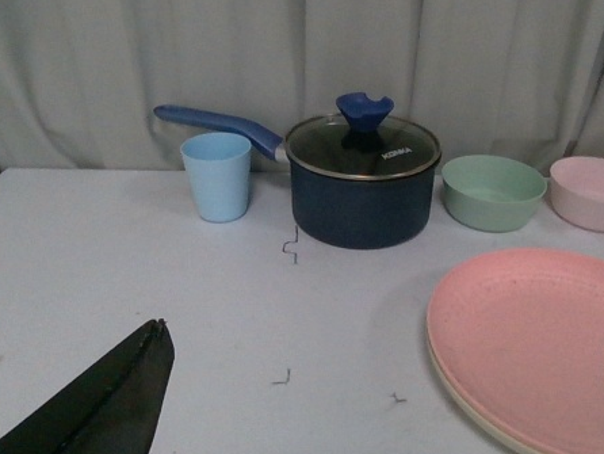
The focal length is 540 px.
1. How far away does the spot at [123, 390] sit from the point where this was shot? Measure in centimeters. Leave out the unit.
8.4
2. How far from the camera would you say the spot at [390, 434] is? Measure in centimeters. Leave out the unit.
38.0
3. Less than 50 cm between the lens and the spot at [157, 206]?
No.
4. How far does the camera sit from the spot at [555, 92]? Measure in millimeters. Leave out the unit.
629
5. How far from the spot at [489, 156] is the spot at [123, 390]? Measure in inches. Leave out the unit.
25.3
